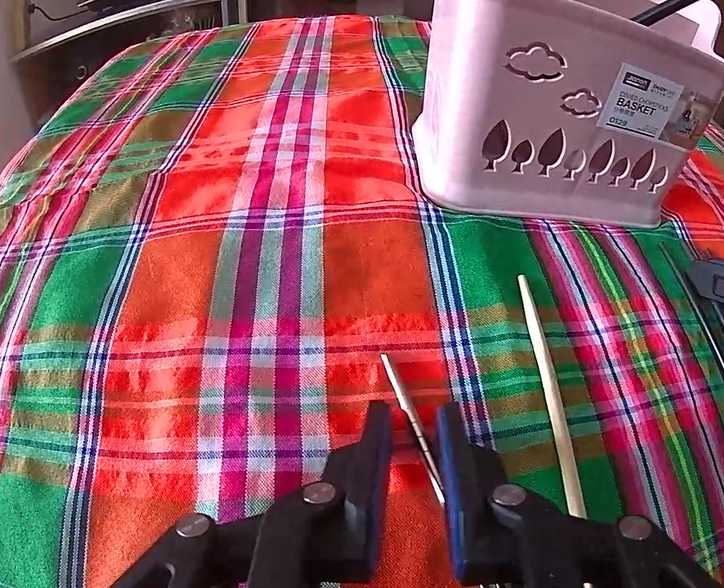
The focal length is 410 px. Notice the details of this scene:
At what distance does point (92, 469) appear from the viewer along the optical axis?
10.9cm

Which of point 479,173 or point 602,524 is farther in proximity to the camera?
point 479,173

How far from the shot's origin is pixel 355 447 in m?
0.097

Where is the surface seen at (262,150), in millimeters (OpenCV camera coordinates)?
(-57, -79, 215)

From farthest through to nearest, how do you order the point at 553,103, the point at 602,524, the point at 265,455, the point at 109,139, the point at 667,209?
the point at 109,139, the point at 667,209, the point at 553,103, the point at 265,455, the point at 602,524

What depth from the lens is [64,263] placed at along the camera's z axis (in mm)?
163

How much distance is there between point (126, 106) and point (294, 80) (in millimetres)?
142

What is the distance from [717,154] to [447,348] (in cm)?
38.2

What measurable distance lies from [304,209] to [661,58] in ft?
0.572

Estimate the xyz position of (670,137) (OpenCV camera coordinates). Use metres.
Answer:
(0.149, -0.081, 0.151)

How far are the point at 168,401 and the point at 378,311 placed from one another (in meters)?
0.082

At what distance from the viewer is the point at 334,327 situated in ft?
0.479

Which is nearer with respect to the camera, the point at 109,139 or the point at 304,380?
the point at 304,380

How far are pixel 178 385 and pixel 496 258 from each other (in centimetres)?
13.3

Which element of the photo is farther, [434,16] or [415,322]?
[434,16]

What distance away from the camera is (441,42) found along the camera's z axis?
0.551 ft

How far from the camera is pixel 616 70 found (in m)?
0.130

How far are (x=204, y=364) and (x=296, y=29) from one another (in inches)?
15.75

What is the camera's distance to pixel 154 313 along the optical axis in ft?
0.482

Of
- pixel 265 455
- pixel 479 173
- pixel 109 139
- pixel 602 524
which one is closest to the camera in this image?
pixel 602 524

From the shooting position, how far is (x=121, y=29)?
0.879 metres

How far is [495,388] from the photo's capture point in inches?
5.20

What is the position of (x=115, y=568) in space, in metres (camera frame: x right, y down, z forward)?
(-0.079, 0.081, 0.088)
